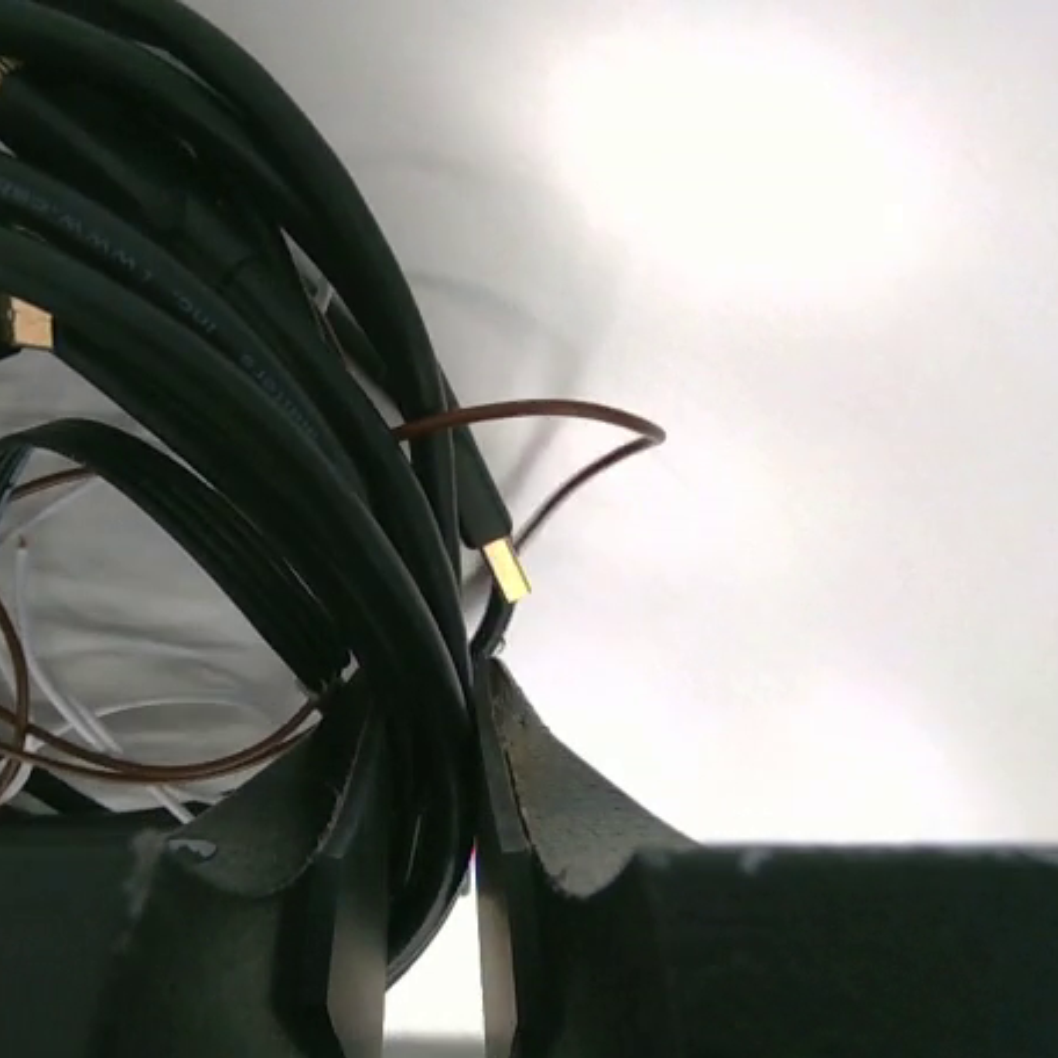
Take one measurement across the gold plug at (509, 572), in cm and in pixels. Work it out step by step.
True size ≈ 1.1 cm
Edge pixels: (494, 542), (522, 598)
Size in the image = sqrt((522 - 494)^2 + (598 - 542)^2) = 63 px
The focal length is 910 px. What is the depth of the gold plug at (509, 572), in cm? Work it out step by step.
Depth = focal length * true size / size in the image = 910 * 1.1 / 63 = 15.9 cm
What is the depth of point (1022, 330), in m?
0.152
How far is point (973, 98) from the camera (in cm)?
13.3
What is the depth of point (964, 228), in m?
0.143
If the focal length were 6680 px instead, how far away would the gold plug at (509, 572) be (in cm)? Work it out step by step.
Depth = focal length * true size / size in the image = 6680 * 1.1 / 63 = 116.6 cm
